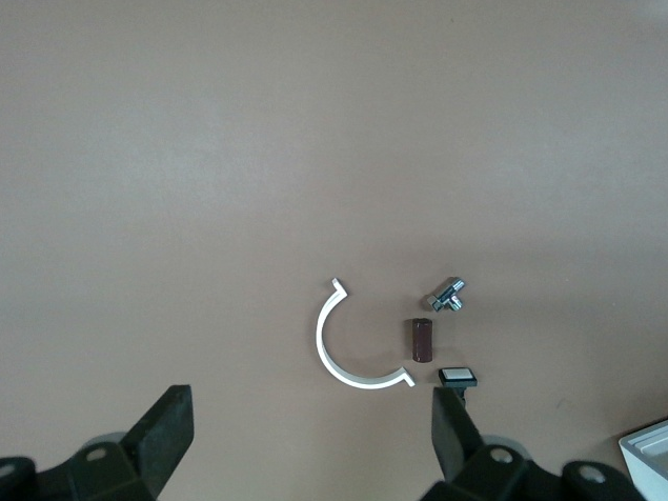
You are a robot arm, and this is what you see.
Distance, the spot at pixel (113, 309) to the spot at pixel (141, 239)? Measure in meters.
0.118 m
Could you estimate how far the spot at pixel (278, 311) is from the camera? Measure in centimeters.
61.9 cm
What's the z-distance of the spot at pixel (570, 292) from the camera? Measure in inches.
24.3 in
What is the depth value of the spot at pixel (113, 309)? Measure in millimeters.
617 mm
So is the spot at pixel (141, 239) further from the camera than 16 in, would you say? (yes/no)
yes
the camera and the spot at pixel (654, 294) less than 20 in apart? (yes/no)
no
